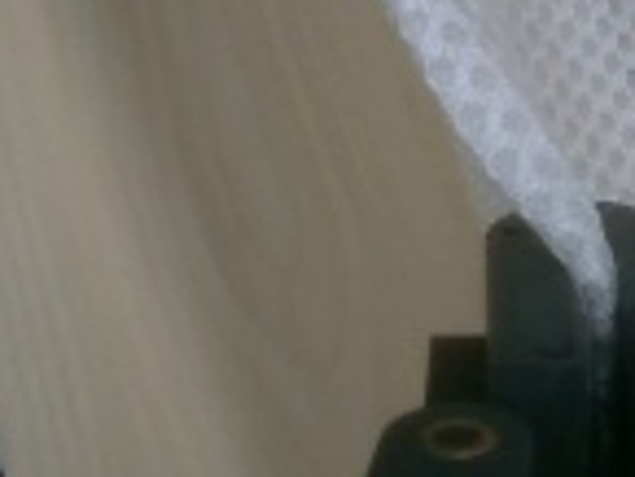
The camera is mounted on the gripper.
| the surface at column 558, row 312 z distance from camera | 84 mm |
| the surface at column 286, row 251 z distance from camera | 195 mm |
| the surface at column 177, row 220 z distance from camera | 198 mm |
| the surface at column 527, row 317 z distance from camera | 84 mm |
